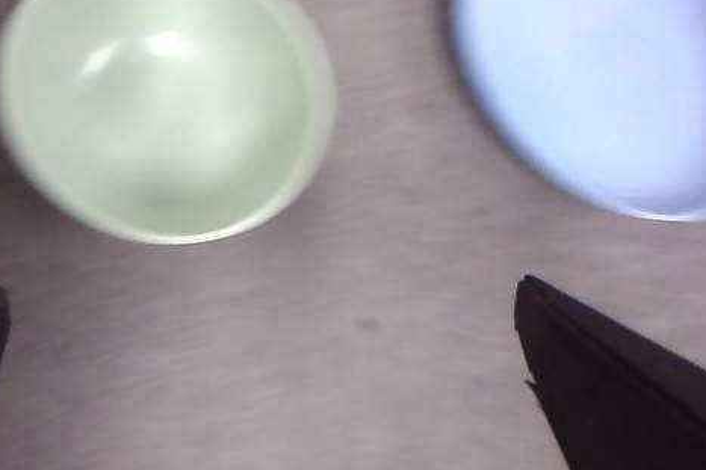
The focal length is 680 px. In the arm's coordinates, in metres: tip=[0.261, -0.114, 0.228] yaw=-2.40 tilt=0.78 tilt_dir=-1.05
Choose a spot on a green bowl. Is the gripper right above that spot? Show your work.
Green bowl: pixel (165, 89)
Going straight down, the gripper lands at: (172, 376)
Gap right in the picture ≈ -0.010 m
Gap up in the picture ≈ 0.138 m
Picture right, in the arm's axes = (cos(yaw), sin(yaw)) = (cos(-2.40), sin(-2.40)) = (-0.737, -0.675)
Picture up, in the arm's axes = (-sin(yaw), cos(yaw)) = (0.675, -0.737)
Move = gap right × picture right + gap up × picture up = -0.010 × (-0.737, -0.675) + 0.138 × (0.675, -0.737) = (0.101, -0.095) m
New position = tip + move = (0.261, -0.114) + (0.101, -0.095) = (0.362, -0.209) m
Length of the move = √(0.101² + (-0.095)²) = 0.139 m
Lined up (within 0.02 m)? 0.139 ≥ 0.02, so no
